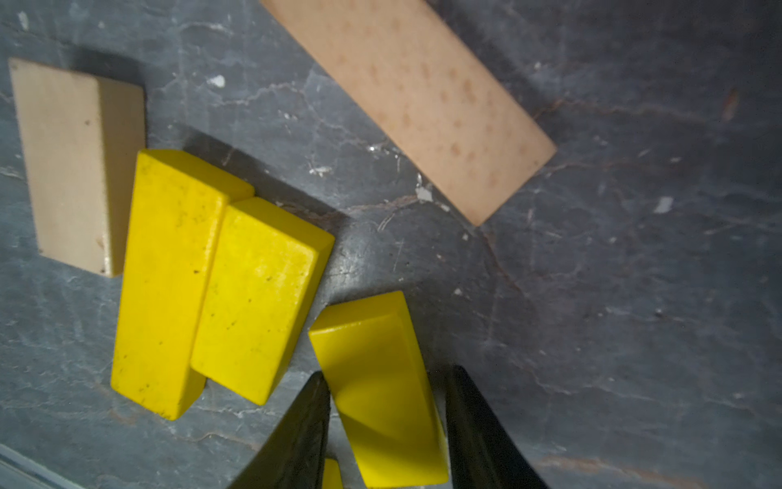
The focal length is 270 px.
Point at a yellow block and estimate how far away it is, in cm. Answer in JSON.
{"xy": [183, 190], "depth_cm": 7.9}
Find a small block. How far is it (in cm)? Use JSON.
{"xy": [273, 253], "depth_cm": 8.0}
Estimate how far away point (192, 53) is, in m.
0.084
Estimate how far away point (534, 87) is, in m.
0.073
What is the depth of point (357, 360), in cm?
8.4
